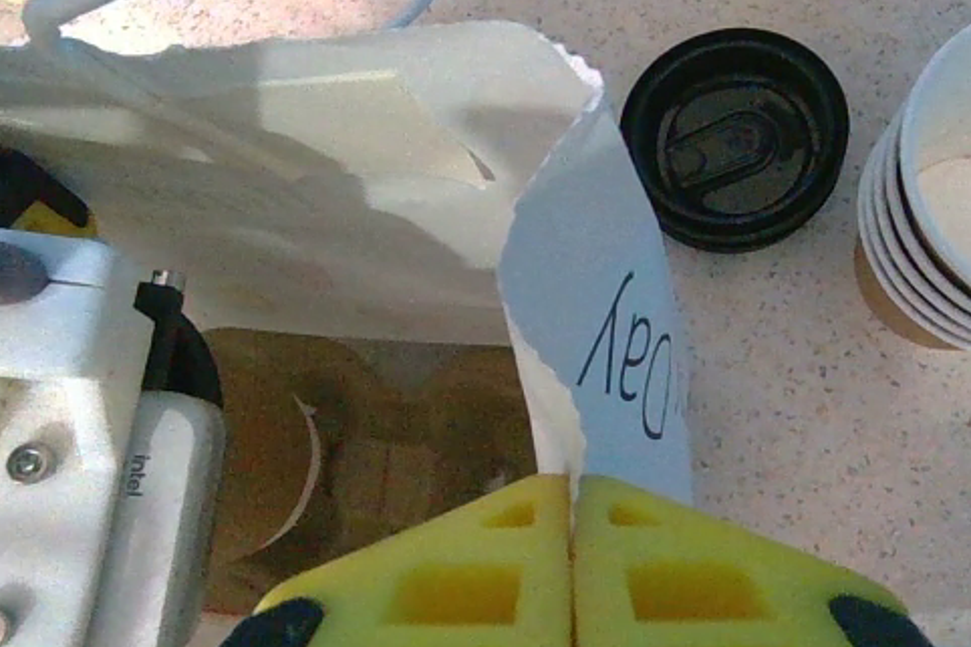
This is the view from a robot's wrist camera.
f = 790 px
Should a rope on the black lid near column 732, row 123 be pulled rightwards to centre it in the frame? No.
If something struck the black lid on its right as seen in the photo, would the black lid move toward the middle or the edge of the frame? The middle.
